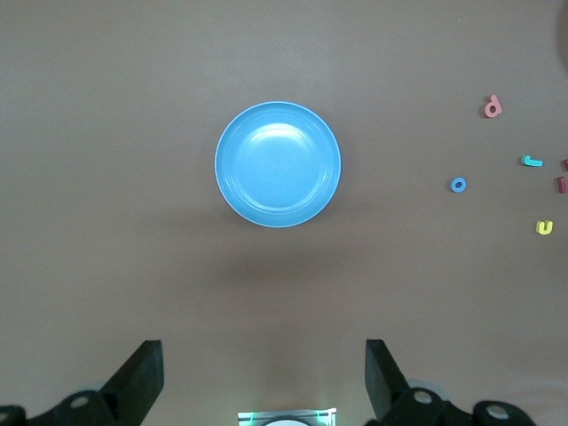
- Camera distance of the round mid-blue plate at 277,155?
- 21.7 in, roughly.
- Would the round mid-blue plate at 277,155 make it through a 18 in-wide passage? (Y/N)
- Y
